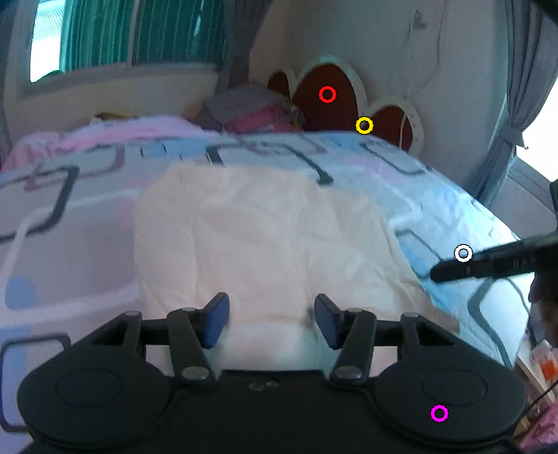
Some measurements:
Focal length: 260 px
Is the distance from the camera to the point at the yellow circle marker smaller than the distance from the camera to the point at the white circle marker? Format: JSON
{"value": false}
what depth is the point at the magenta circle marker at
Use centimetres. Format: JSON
{"value_cm": 4.0}
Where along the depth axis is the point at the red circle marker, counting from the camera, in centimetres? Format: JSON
{"value_cm": 143.5}
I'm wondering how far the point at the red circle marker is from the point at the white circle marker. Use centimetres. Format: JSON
{"value_cm": 136.2}
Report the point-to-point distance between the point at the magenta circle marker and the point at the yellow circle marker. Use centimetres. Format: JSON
{"value_cm": 148.9}
